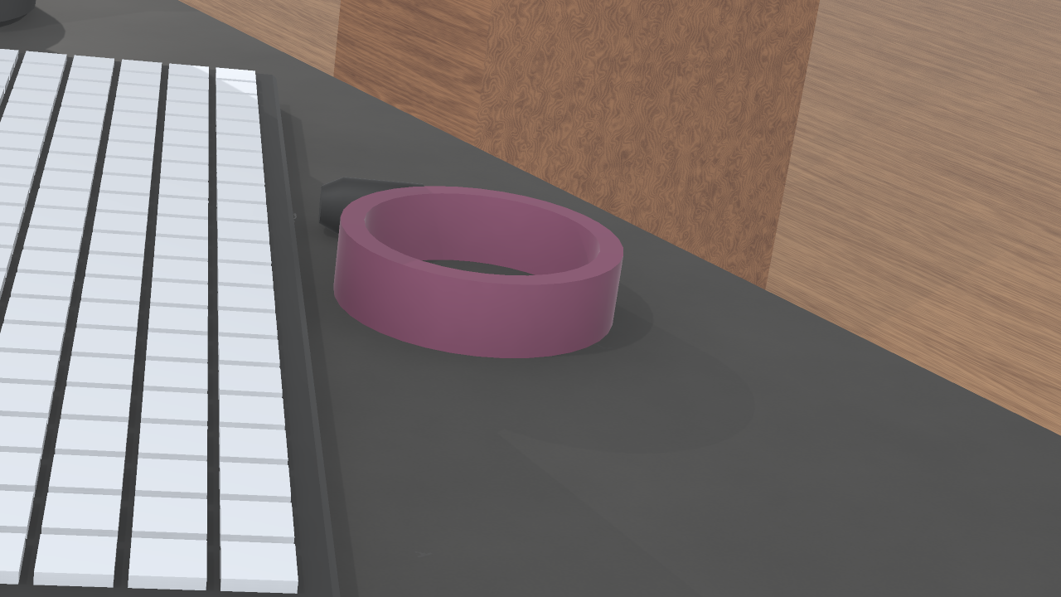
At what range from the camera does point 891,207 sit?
3.17 meters

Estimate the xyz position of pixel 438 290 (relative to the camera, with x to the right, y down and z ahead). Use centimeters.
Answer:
(-2.8, -0.2, 55.7)

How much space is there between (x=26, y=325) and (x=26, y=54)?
0.923 ft

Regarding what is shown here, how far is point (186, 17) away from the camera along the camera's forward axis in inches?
36.00

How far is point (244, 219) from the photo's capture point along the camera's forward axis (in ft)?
1.97

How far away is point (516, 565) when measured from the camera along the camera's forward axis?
1.463 ft

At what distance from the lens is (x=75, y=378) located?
0.47 m

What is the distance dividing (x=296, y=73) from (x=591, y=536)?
0.43 m

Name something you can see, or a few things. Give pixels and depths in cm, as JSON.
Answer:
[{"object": "keyboard", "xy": [152, 338], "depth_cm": 50.1}]

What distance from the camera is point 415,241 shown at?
631 millimetres

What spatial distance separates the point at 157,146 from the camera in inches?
26.35

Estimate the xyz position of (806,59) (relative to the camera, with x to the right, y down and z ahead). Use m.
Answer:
(0.318, -0.275, 2.146)

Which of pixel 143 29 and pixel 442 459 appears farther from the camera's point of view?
pixel 143 29

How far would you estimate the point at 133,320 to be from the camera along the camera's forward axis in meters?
0.51

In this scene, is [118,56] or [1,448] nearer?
[1,448]

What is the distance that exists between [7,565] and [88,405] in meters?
0.08

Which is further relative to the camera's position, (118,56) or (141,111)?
(118,56)

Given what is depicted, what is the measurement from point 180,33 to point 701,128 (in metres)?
1.25
